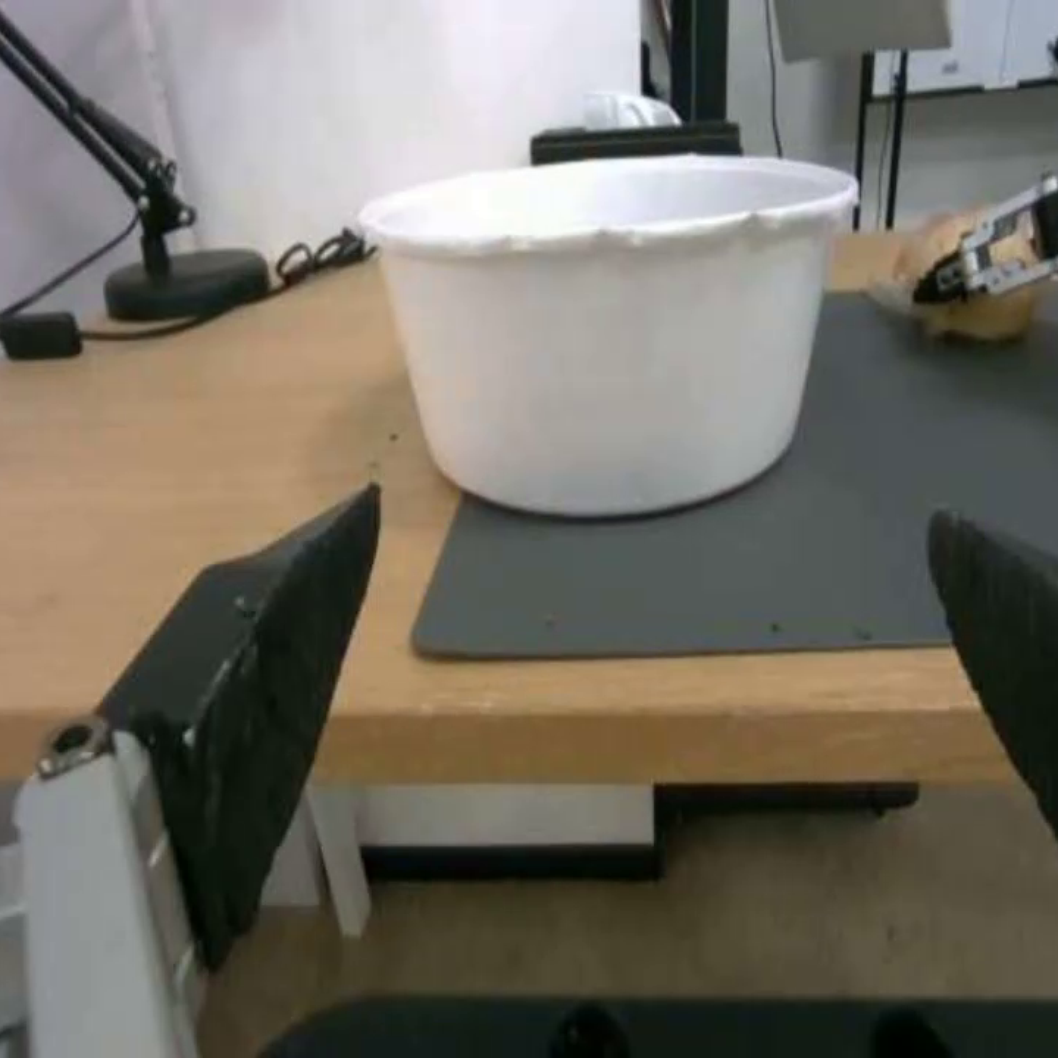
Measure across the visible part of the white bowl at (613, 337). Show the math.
Physical span ~ 17.8 cm
Edges: (403, 351), (815, 325)
Span in pixels = sqrt((815 - 403)**2 + (351 - 325)**2) = 413 px
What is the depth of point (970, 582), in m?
0.111
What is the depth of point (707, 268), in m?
0.256
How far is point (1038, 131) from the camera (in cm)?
275.6
